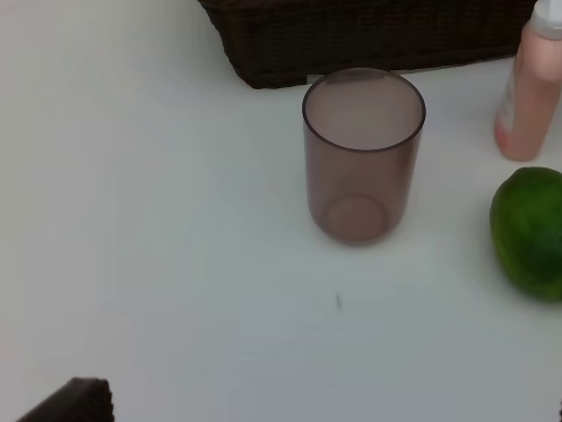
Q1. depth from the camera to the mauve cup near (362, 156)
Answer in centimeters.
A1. Around 39.1 centimeters

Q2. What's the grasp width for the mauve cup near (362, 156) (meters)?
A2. Around 0.067 meters

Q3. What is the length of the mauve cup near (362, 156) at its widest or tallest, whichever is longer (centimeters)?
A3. Around 11.5 centimeters

